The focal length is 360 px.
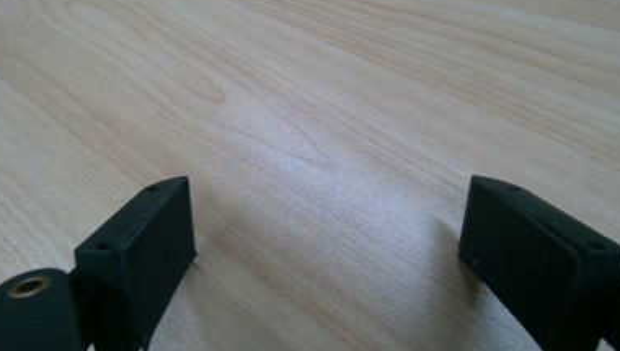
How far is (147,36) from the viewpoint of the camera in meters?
0.15

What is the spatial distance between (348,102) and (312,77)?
0.059ft

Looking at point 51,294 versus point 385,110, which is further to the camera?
point 385,110

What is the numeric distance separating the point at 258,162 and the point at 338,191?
0.093 ft

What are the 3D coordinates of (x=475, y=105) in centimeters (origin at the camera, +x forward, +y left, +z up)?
(13.0, -6.0, 2.5)

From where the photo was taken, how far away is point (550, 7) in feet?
0.51

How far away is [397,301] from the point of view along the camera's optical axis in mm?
97

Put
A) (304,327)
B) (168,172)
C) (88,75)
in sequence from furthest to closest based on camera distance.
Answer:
(88,75)
(168,172)
(304,327)

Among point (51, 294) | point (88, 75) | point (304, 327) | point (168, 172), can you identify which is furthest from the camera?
point (88, 75)

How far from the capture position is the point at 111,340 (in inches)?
2.46

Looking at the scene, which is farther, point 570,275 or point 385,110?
point 385,110

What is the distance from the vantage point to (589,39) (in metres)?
0.15

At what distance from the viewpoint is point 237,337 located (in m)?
0.09

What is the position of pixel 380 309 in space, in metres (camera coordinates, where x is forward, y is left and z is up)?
(0.096, -0.019, -0.036)

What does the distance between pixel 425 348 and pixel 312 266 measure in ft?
0.12

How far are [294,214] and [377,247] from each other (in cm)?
2.6

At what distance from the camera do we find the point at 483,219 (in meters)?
0.08

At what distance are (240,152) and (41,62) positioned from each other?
9.9 cm

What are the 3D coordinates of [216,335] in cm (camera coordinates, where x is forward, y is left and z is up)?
(9.3, 2.5, -4.2)

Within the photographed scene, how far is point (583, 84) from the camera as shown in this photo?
0.13 metres

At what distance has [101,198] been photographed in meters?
0.11

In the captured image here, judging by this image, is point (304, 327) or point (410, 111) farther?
point (410, 111)

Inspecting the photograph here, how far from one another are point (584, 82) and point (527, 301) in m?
0.11
